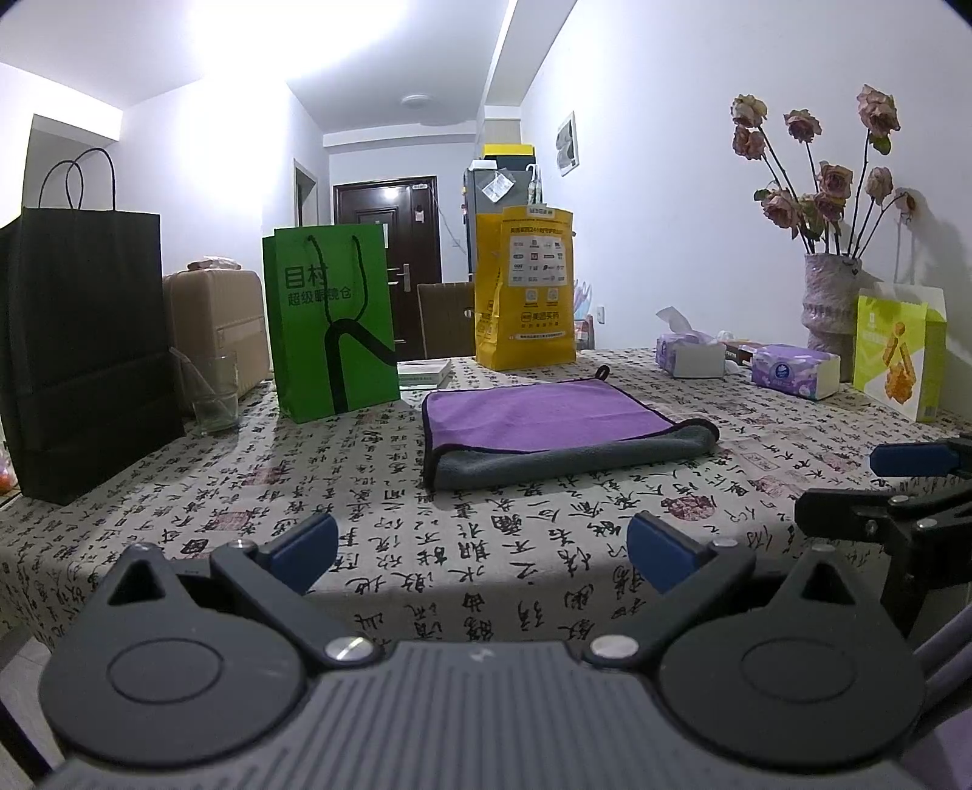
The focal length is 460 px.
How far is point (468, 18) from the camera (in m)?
2.195
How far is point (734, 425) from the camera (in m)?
0.496
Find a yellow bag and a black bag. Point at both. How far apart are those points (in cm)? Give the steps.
Yellow bag: pixel (524, 245), depth ≈ 78.6 cm
Black bag: pixel (99, 352), depth ≈ 39.1 cm
Offset across the image ≈ 57.5 cm
Depth offset = 78.6 - 39.1 = 39.5 cm
Total distance = √(offset across the image² + depth offset²) = √(57.5² + 39.5²) = 69.8 cm
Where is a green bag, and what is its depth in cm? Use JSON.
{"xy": [328, 305], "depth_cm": 59.6}
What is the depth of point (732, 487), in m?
0.342
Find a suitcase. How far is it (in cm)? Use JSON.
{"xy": [214, 308], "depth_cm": 59.7}
